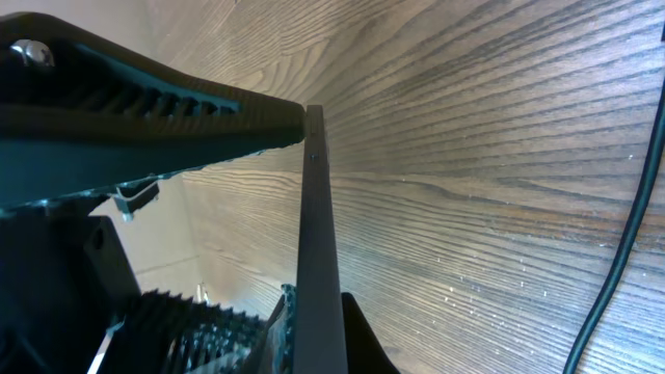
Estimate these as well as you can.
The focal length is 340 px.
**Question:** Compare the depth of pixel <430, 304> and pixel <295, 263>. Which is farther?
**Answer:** pixel <295, 263>

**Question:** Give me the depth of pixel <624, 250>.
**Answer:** around 16.0 cm

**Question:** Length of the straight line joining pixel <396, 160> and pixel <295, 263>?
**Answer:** around 22.9 cm

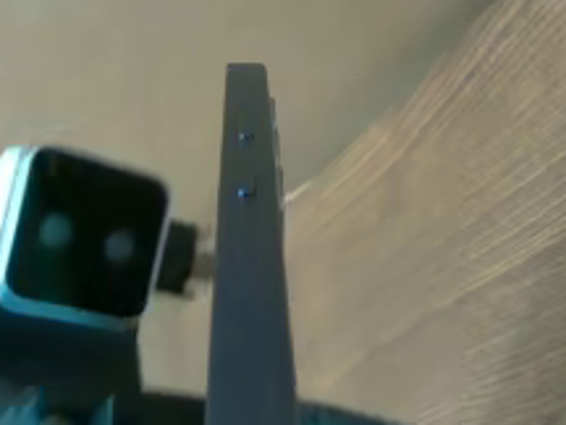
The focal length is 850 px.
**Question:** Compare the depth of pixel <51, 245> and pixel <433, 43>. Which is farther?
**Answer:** pixel <433, 43>

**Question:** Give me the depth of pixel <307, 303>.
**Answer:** around 73.3 cm

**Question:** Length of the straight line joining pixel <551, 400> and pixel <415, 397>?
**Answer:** around 13.1 cm

